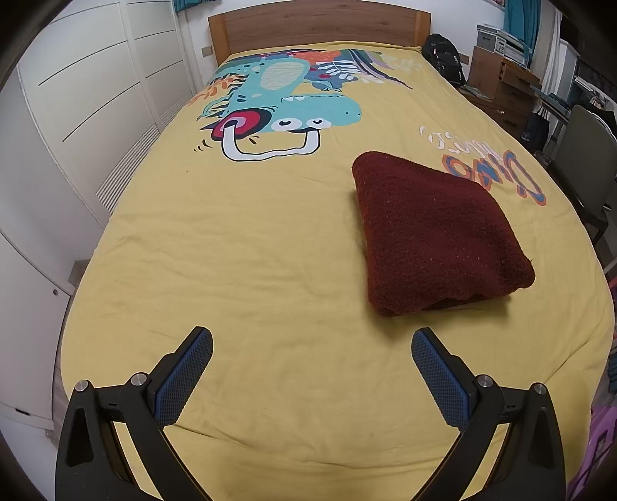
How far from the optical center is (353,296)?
0.310 meters

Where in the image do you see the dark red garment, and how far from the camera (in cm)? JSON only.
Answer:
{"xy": [435, 235], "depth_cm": 27.2}

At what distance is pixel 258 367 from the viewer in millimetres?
268

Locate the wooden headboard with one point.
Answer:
[319, 19]

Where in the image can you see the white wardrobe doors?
(89, 96)

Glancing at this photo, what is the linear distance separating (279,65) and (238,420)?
4.680 feet

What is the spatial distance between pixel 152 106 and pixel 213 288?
4.490 feet

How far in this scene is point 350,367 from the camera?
264 mm

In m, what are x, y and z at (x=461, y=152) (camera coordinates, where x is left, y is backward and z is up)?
(-0.387, -0.478, 0.281)

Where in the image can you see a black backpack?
[443, 53]

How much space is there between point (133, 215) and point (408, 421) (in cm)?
65.1

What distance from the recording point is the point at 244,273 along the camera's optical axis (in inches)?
13.25

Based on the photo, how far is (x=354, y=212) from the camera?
0.381 meters

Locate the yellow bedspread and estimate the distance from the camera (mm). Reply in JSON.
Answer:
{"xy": [239, 246], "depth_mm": 361}

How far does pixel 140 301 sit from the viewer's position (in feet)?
1.054

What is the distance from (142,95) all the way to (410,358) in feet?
5.203

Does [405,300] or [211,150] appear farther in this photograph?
[211,150]

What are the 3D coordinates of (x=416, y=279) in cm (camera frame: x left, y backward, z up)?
(-12.1, -25.6, -2.1)

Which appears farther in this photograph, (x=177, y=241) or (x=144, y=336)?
(x=177, y=241)

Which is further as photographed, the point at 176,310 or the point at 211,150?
the point at 211,150

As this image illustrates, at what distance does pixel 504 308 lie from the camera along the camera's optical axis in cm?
27.4

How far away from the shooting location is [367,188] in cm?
31.7
